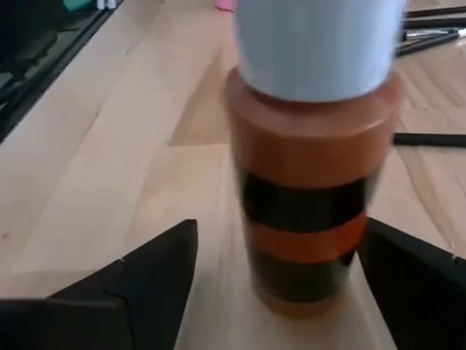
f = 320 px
**Question:** Is the brown bottle at a distance of less than 8 cm from the tips of the gripper fingers? Yes or no?
**Answer:** Yes

